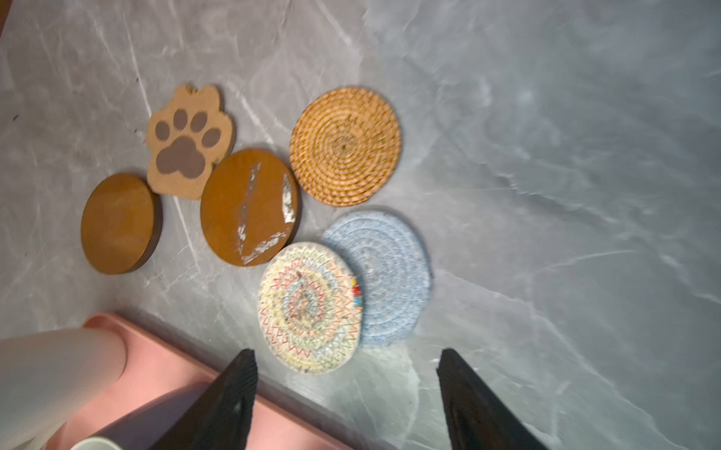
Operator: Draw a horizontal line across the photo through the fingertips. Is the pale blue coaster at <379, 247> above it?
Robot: yes
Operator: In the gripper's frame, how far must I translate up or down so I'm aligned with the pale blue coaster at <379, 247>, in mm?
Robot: down by 34 mm
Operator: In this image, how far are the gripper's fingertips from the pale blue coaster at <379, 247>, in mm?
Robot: 133 mm
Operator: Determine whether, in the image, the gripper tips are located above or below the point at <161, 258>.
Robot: below
